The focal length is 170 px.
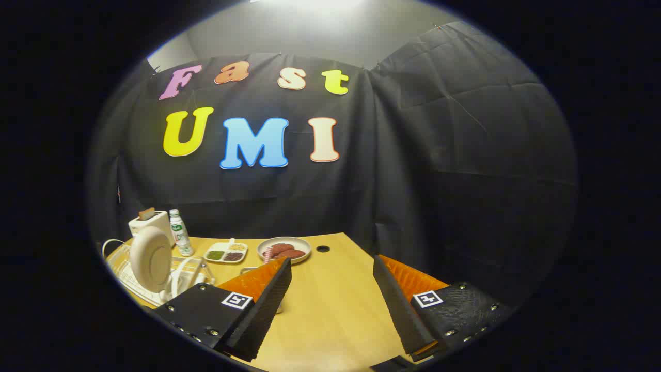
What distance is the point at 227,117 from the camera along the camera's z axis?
56.9 centimetres

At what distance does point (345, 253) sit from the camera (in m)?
0.481

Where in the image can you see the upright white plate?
(151, 261)

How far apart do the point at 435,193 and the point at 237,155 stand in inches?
36.99

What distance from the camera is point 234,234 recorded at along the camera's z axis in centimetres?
60.6

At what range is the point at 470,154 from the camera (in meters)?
0.588

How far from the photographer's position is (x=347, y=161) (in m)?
0.834

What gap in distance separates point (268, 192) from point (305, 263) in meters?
0.394

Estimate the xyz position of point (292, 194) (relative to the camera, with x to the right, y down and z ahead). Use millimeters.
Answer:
(-187, 8, 721)

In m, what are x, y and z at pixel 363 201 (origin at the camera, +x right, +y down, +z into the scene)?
(0.149, 0.049, 0.862)

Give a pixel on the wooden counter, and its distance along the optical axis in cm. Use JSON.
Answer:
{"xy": [330, 304], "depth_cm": 25.7}

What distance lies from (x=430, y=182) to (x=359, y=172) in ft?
1.245

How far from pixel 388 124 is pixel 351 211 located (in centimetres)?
62.9

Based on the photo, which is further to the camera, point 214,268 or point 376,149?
point 376,149

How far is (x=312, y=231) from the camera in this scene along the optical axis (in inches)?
29.85

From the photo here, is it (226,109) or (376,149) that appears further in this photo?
(376,149)

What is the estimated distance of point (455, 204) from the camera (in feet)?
2.172

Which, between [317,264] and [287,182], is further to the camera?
[287,182]

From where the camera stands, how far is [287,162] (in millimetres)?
708
